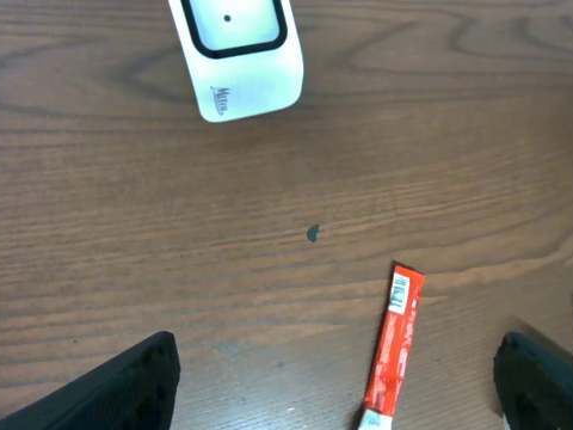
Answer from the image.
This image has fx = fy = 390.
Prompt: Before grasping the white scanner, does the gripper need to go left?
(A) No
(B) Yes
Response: B

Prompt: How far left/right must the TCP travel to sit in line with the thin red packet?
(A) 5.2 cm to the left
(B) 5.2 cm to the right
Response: B

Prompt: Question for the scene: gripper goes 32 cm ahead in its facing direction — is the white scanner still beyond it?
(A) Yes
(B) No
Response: B

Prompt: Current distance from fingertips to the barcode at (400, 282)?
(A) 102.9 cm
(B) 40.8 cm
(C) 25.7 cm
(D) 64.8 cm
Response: C

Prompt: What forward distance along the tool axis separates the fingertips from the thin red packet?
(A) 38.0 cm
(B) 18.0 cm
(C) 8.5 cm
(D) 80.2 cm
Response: B

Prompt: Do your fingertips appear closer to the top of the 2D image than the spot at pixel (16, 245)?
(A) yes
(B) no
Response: B

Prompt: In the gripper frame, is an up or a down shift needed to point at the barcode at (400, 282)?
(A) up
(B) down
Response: B

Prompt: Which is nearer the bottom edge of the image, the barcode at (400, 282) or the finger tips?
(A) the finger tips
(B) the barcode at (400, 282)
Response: A

